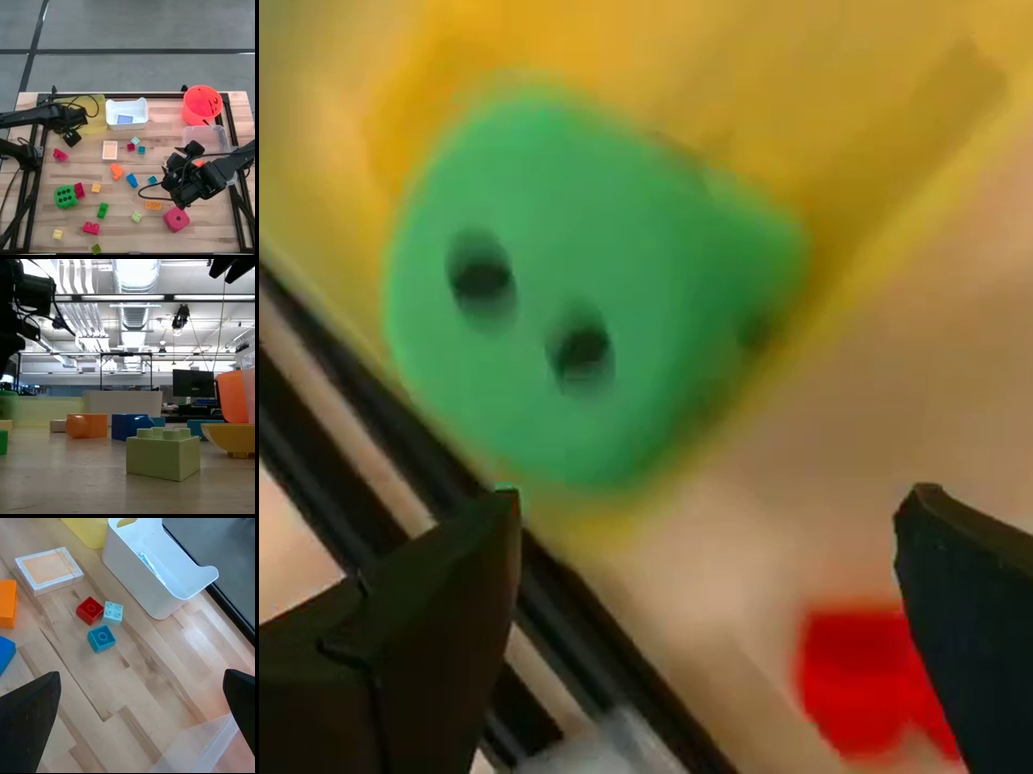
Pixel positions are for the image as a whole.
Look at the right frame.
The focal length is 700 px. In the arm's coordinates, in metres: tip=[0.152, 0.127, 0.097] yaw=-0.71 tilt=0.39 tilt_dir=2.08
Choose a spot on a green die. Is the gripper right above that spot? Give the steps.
Green die: at (569, 302)
Where the gripper would land: (805, 381)
Offset right in the image ≈ -0.045 m
Offset up in the image ≈ 0.029 m
Image right, in the arm's axes = (cos(yaw), sin(yaw)) = (cos(-0.71), sin(-0.71)) = (0.758, -0.652)
Image up, in the arm's axes = (-sin(yaw), cos(yaw)) = (0.652, 0.758)
Move = offset right × image right + offset up × image up = -0.045 × (0.758, -0.652) + 0.029 × (0.652, 0.758) = (-0.015, 0.051) m
Goal = tip + move = (0.152, 0.127) + (-0.015, 0.051) = (0.137, 0.178) m
Distance to move = √((-0.015)² + 0.051²) = 0.053 m
Lined up (within 0.02 m)? 0.053 ≥ 0.02, so no
